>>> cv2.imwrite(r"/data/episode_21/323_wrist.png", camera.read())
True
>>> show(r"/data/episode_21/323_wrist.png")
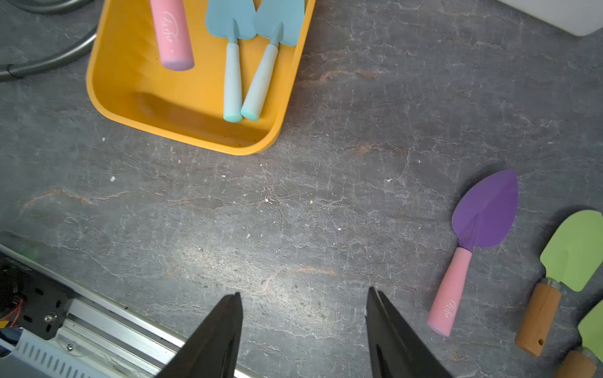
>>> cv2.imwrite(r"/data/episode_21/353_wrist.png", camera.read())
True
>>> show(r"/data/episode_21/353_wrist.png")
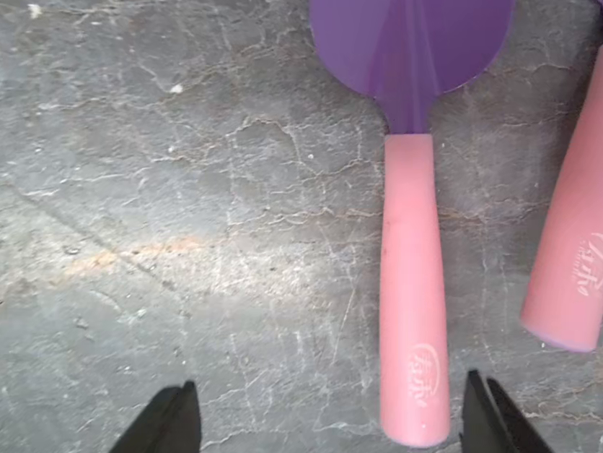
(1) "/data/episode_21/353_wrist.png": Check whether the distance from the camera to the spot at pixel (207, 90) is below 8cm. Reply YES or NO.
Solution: NO.
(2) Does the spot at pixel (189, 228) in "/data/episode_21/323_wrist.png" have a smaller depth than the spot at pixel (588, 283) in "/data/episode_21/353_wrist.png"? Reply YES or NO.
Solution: NO.
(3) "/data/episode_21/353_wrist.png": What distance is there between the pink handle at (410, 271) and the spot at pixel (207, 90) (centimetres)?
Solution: 10cm.
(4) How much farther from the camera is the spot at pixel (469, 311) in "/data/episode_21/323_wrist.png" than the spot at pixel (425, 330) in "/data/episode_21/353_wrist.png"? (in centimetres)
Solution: 13cm.
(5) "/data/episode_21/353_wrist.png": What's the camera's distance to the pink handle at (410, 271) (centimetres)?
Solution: 17cm.
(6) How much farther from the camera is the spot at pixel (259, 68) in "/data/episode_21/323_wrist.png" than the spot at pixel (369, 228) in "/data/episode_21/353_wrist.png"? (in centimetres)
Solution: 11cm.
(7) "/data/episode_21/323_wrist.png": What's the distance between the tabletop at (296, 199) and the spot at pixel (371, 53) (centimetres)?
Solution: 22cm.
